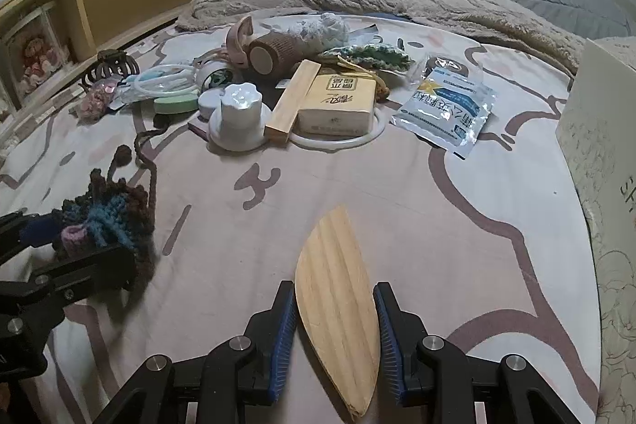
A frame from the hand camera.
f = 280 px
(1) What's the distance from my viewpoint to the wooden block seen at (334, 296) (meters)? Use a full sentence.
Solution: The distance from the camera to the wooden block seen at (334, 296) is 0.106 m.
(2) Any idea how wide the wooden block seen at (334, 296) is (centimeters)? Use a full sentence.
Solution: To fit around the wooden block seen at (334, 296), the fingers should spread 2.8 cm.
